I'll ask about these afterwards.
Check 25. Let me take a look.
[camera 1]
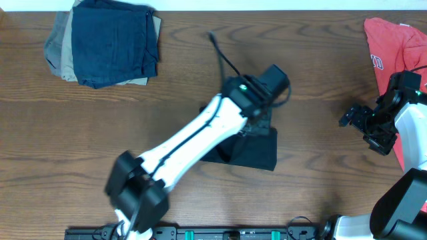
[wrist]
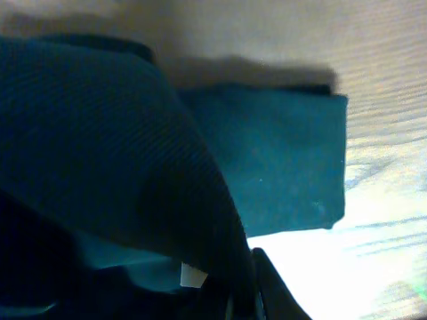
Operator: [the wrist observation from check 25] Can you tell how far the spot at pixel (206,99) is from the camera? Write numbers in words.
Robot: Twenty-two centimetres
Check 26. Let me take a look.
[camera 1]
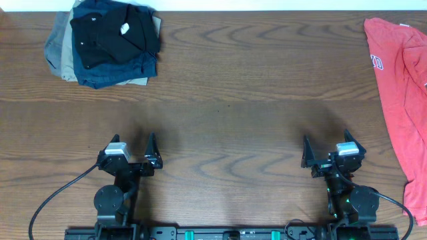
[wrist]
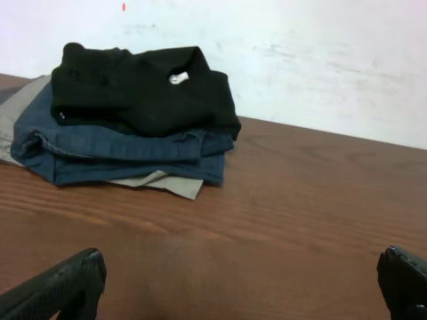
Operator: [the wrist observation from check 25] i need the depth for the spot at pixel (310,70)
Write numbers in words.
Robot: Twenty-two centimetres
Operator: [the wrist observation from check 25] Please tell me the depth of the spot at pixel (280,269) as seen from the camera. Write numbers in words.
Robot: Twenty-seven centimetres
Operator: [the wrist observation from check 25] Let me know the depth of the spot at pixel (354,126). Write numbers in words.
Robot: Twenty-three centimetres
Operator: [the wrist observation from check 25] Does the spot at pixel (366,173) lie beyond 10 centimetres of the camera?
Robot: Yes
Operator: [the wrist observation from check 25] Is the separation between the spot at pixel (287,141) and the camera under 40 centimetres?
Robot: Yes
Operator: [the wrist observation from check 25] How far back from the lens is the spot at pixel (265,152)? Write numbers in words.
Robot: Twenty-two centimetres
